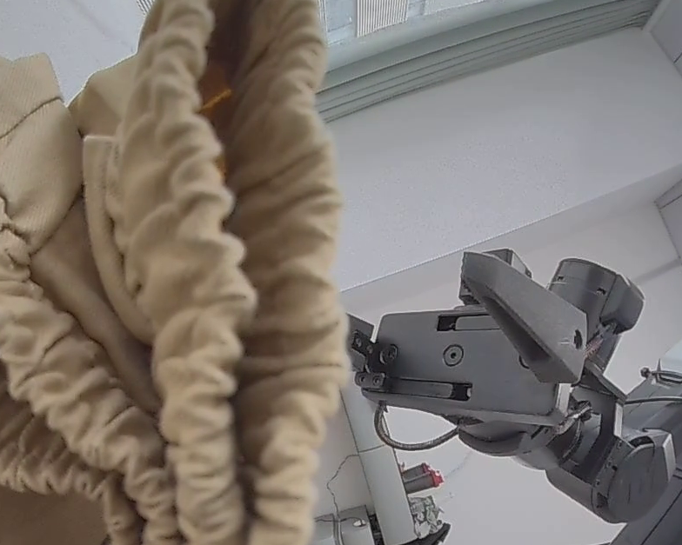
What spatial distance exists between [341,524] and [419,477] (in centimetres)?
47.1

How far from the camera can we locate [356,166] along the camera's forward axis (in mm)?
1997

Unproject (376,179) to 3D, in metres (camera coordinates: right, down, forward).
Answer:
(0.160, -0.399, 1.997)

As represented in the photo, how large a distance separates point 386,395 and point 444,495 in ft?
8.44

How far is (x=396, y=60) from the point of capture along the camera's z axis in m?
1.80

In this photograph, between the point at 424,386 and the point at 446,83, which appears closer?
the point at 424,386

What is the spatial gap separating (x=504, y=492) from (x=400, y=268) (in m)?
1.53

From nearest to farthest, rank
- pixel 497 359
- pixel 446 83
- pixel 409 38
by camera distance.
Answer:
pixel 497 359 < pixel 409 38 < pixel 446 83

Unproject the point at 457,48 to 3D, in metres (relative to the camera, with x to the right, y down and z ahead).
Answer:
(0.539, -0.939, 1.885)

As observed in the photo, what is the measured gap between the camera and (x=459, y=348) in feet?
0.75

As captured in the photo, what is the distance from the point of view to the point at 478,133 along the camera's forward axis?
2063mm

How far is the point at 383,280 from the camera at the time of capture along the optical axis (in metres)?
2.00

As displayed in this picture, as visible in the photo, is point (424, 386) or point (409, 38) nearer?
point (424, 386)

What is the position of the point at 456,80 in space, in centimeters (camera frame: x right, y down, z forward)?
(57.4, -88.1, 209.9)

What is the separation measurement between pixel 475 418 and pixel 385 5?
72.65 inches

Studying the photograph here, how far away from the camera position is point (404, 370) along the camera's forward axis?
0.24 meters

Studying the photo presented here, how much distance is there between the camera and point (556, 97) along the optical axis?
6.970 feet

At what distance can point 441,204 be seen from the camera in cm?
200.8

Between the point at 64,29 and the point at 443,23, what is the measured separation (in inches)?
65.48

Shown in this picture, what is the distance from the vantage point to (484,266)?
14.7cm

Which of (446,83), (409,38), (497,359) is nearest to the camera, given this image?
(497,359)

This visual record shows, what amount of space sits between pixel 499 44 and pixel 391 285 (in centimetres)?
119.2
